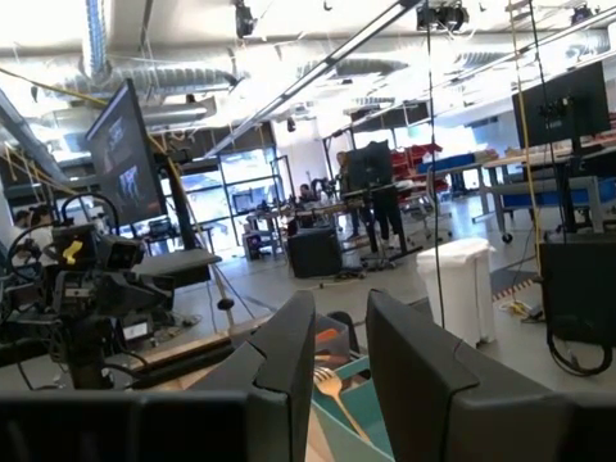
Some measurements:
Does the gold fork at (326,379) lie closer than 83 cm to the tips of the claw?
yes
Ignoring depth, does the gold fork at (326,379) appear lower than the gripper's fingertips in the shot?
yes
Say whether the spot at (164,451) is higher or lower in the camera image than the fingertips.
lower
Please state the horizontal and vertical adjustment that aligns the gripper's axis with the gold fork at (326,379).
right 1.2 cm, down 24.6 cm
